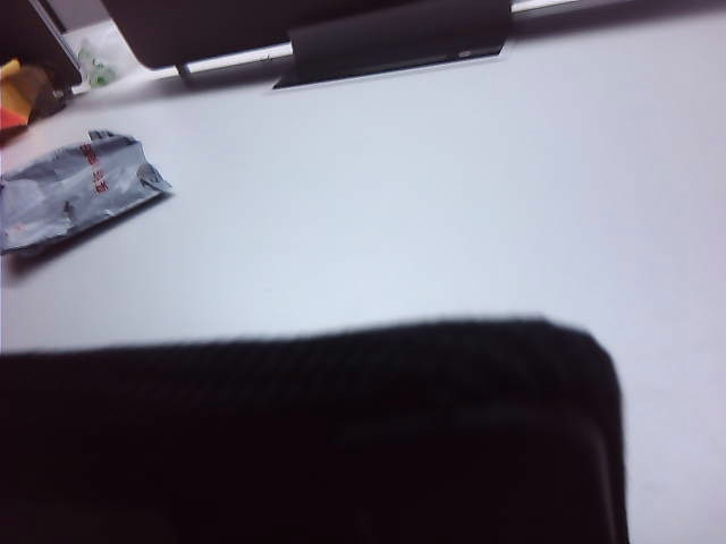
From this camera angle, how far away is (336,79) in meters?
0.799

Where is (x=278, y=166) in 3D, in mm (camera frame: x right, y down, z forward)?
(-114, -130, 644)

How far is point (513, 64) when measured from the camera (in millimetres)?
646

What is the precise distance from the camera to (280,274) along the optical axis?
0.477 m

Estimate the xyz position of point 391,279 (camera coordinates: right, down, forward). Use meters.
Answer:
(0.018, 0.007, 0.425)

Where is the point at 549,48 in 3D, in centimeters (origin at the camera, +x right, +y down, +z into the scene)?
(22.4, -27.7, 64.7)

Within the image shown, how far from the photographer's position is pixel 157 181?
0.682 meters

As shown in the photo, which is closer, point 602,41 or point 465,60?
point 602,41

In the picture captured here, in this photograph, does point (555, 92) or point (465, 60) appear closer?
point (555, 92)

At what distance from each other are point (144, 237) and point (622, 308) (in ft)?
1.697

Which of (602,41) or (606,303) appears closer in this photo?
(606,303)

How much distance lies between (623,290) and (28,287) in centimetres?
63.2

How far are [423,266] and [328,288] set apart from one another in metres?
0.084

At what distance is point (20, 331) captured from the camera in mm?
545

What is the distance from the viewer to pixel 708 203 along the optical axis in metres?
0.377

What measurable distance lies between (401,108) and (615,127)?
0.875 ft

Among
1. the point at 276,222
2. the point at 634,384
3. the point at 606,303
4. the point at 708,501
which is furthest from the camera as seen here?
the point at 276,222

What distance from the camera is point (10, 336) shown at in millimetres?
546

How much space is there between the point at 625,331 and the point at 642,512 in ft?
0.365

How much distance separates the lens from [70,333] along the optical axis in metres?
0.514

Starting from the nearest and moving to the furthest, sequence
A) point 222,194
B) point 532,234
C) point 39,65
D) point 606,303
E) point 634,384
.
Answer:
point 634,384, point 606,303, point 532,234, point 222,194, point 39,65

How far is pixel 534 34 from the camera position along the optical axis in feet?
2.262

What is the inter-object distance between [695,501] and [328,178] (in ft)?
1.468
